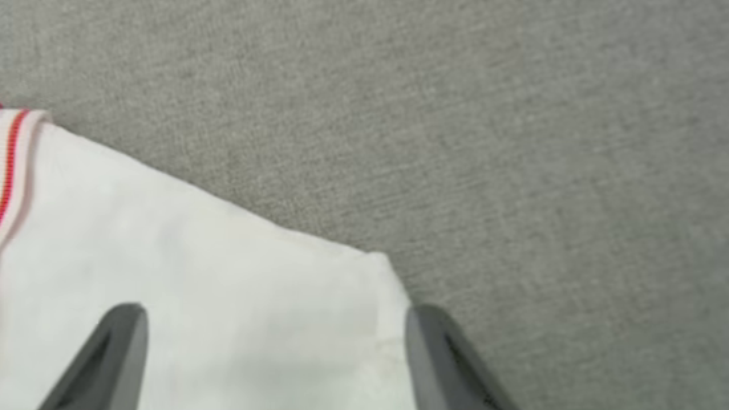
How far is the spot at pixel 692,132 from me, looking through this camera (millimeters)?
165

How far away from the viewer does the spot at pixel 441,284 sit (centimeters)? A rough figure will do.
15

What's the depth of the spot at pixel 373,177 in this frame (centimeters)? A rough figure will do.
17

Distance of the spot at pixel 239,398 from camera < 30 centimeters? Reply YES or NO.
YES

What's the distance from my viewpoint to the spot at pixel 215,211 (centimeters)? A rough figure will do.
16

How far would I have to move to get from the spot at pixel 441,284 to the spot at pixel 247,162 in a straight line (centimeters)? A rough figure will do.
6

